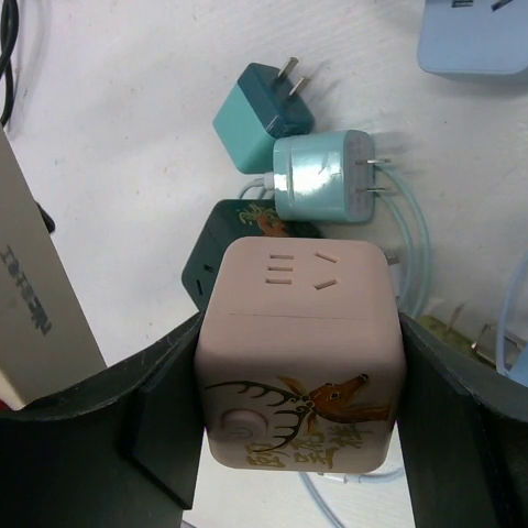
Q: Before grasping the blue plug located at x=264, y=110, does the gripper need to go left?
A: Yes
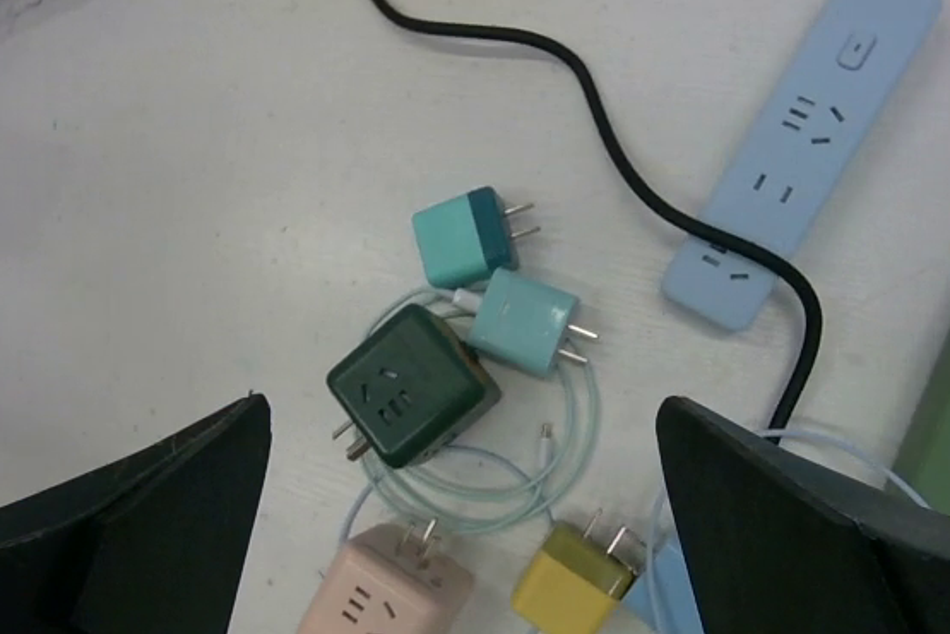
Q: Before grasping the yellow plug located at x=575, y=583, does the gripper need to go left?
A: No
